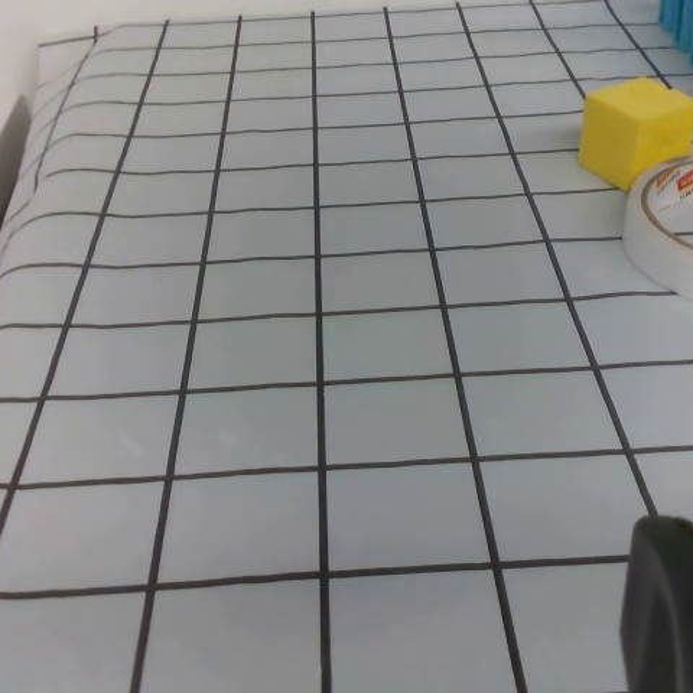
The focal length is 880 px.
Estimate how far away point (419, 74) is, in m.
0.544
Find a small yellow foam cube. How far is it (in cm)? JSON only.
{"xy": [638, 121], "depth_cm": 39.5}
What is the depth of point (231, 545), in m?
0.267
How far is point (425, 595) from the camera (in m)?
0.251
